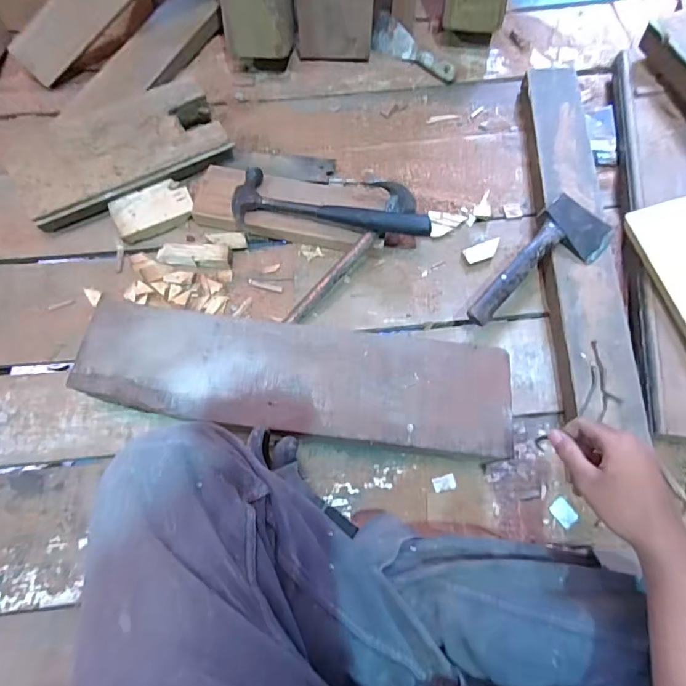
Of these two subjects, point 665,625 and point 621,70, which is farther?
point 621,70

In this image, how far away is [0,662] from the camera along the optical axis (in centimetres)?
54.6

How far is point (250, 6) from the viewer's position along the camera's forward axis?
76.7 centimetres

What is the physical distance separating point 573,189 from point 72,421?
0.879 metres

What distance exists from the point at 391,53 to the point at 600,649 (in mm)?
1023

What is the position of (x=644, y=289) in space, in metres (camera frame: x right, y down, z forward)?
(0.458, -0.081, 0.660)

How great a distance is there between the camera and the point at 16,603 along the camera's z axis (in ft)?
1.849

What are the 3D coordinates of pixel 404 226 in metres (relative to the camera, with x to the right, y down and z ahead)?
(0.096, -0.182, 0.677)

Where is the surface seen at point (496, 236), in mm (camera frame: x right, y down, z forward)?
(263, -183, 747)

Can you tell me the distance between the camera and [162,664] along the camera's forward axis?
304 millimetres

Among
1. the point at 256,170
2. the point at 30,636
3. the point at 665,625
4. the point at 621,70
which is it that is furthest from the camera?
the point at 621,70

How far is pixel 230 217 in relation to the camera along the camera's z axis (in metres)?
0.716

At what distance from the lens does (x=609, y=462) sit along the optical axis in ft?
1.275

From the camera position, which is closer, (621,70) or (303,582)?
(303,582)

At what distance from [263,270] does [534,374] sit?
0.465 metres

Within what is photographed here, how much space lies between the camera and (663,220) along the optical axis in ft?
2.159

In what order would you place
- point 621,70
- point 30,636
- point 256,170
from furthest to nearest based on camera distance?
point 621,70
point 256,170
point 30,636

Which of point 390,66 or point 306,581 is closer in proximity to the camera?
point 306,581

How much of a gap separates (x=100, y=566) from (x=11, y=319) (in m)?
0.572

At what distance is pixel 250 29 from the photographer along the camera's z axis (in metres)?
0.791

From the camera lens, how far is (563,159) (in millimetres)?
768

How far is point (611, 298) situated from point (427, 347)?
1.013ft

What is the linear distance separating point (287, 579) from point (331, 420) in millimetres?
207
